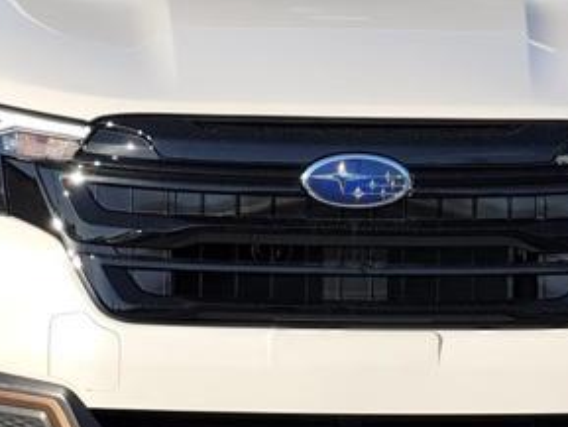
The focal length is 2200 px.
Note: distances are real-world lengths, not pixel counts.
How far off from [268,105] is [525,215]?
1.76ft

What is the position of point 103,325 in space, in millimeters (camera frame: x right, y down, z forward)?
(-341, 212, 4178)

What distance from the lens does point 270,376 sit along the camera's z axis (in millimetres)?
4145

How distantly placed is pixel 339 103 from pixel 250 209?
0.89ft

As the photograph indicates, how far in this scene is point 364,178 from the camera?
4.18 meters

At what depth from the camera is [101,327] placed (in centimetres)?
417

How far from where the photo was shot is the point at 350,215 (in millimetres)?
4191

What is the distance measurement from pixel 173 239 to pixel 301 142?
30 centimetres

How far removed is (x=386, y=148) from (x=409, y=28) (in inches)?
23.1

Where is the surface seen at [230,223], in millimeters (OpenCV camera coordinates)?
(-101, 19, 4190)

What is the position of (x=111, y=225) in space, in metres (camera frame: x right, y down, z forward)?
(-0.33, 0.02, 4.20)

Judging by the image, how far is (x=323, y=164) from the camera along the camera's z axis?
418 centimetres

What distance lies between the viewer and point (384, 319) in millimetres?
4194

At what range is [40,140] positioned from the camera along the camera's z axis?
4.29 metres

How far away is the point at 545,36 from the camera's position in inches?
186

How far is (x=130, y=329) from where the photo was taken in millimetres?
4169

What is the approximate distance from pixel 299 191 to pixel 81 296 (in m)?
0.46

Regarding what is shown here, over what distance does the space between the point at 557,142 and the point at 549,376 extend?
1.48ft
